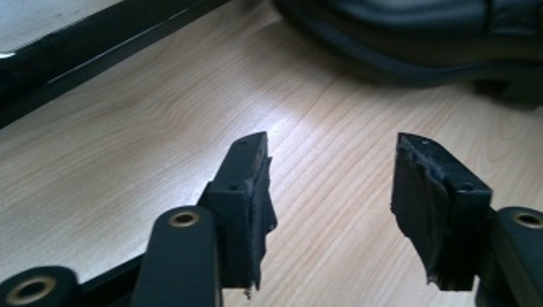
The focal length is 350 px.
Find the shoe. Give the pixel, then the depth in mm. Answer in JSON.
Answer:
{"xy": [458, 18], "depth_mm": 212}

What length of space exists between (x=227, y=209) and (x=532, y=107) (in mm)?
345

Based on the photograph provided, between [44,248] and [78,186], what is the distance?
3.2cm

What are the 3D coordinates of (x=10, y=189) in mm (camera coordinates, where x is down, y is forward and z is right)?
(17, 175, -123)

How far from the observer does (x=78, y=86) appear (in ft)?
0.681

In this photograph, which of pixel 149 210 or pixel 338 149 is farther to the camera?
pixel 338 149

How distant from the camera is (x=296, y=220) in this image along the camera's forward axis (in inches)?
7.96

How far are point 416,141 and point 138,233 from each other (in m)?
0.142

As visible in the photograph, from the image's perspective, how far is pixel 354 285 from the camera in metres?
0.193

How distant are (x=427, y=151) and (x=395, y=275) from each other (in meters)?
0.137

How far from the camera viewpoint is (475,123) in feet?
0.909

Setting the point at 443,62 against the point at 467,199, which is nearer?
the point at 467,199

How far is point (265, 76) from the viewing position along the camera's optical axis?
0.801ft

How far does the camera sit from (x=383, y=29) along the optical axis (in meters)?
0.214

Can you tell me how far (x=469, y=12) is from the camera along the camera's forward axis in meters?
0.211

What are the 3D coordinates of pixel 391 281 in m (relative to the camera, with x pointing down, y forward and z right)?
(0.075, 0.199, 0.070)

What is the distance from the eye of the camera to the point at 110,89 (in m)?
0.212

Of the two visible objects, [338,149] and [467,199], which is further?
[338,149]
